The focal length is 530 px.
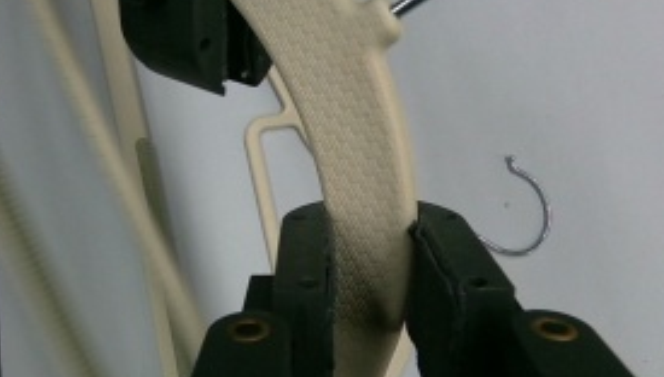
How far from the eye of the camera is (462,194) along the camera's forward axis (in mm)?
272

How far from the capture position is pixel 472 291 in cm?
6.8

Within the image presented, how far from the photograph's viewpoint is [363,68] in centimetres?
8.6

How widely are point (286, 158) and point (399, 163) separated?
0.562 feet

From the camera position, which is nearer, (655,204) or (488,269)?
(488,269)

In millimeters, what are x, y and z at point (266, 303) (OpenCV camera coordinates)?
(-9, 16, 72)

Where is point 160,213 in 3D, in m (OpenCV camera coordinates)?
(-0.076, 0.011, 0.232)

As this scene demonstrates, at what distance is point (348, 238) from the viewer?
0.088 metres

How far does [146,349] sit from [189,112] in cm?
10.9

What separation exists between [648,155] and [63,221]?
313 millimetres

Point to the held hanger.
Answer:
[332, 80]

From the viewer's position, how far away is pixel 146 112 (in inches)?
9.56

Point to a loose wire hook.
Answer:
(546, 216)

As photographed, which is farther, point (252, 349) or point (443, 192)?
point (443, 192)

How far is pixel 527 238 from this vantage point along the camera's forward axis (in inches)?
10.83

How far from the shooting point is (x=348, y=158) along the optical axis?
0.087m

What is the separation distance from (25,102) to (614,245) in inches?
11.95

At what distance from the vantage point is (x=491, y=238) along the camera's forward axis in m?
0.270

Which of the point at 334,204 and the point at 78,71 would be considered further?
the point at 78,71
